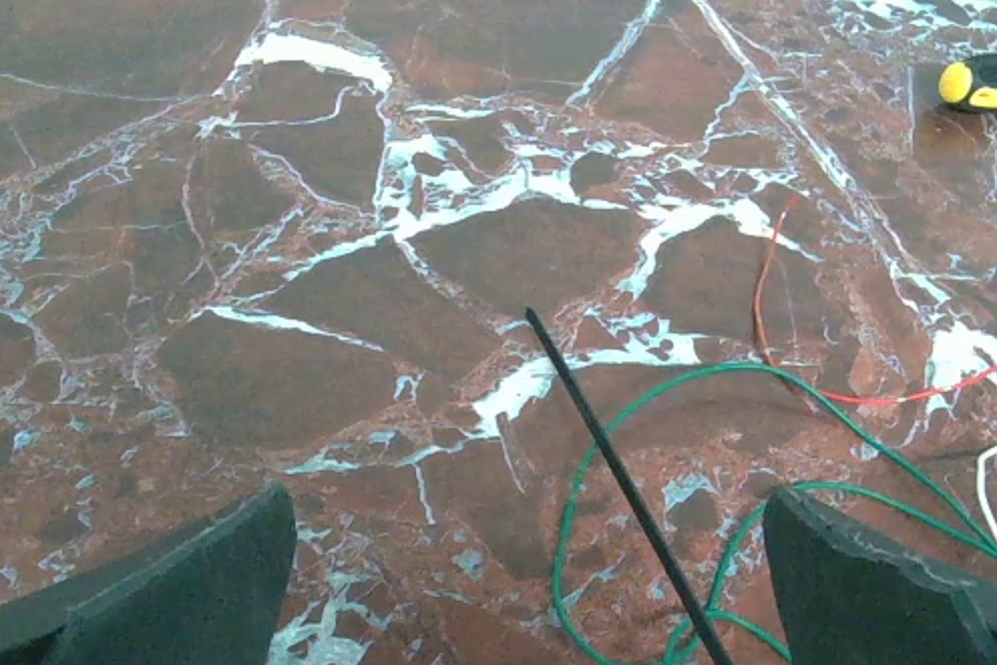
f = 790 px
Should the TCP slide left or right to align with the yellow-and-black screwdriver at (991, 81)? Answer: I'm going with right.
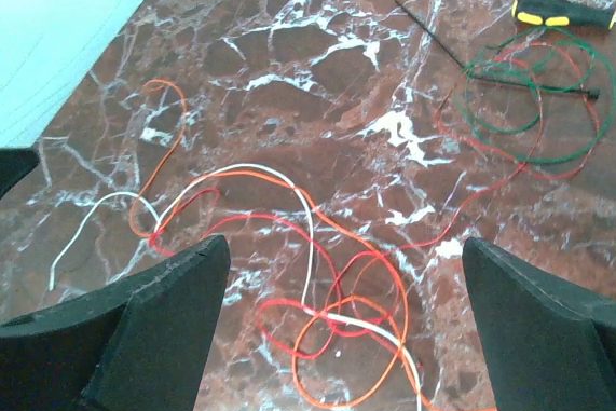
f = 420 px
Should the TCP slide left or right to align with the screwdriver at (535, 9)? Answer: I'm going with right.
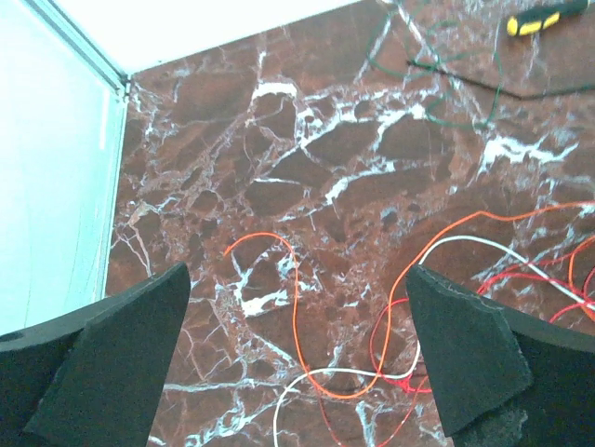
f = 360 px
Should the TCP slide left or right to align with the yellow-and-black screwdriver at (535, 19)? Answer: I'm going with right.
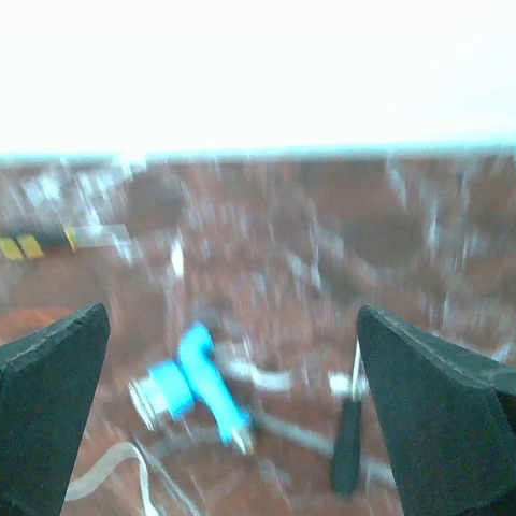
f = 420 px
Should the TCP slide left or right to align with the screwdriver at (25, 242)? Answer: I'm going with left.
